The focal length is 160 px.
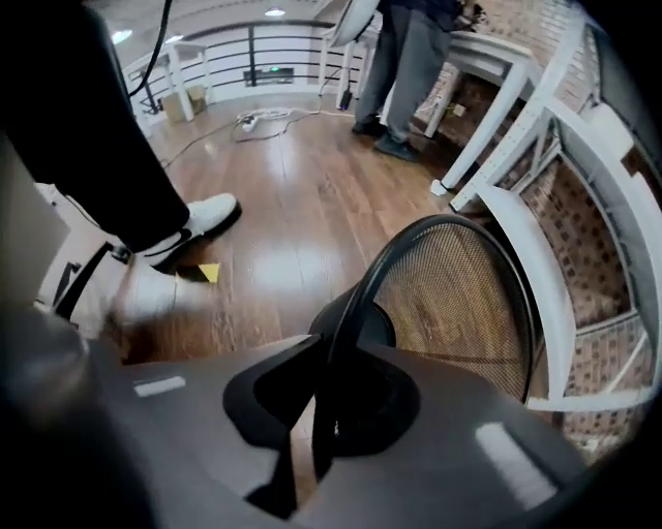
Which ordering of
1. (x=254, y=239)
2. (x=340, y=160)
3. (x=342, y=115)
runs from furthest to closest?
(x=342, y=115), (x=340, y=160), (x=254, y=239)

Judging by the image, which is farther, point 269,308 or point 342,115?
point 342,115

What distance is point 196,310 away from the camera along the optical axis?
1.062ft

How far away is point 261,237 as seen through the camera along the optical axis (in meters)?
0.427

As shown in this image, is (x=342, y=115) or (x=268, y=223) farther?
(x=342, y=115)

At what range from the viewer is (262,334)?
322 millimetres

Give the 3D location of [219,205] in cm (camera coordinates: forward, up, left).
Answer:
(39.4, 16.4, 32.8)

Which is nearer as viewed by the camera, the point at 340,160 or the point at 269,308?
the point at 269,308

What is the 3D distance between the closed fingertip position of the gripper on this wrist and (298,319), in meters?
0.260

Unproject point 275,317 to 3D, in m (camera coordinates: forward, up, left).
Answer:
(0.341, -0.135, 0.127)

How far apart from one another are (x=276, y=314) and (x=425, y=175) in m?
0.893

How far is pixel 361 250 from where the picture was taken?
0.435 m

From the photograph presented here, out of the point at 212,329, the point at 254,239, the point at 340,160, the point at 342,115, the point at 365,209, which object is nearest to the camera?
the point at 212,329

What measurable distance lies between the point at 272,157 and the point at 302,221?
1.358 ft

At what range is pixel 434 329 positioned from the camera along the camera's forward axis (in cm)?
34.7

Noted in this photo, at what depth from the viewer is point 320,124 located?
811mm

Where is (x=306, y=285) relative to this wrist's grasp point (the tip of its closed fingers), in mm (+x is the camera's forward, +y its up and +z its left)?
(273, -10, 51)

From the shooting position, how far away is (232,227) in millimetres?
434

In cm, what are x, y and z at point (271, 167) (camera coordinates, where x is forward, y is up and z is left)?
(56.9, 38.3, 24.2)

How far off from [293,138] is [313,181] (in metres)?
0.403

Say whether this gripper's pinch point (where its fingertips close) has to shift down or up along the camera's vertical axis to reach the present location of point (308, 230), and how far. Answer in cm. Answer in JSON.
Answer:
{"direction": "up", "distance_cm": 13.8}

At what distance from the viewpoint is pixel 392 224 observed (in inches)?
19.23

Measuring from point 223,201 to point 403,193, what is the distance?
64.8 centimetres

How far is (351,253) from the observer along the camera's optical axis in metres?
0.428

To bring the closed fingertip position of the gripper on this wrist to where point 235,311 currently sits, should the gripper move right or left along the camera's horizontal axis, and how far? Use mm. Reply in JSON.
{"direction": "left", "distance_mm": 223}

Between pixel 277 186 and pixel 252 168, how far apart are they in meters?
0.184

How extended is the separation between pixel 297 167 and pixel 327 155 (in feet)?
0.557
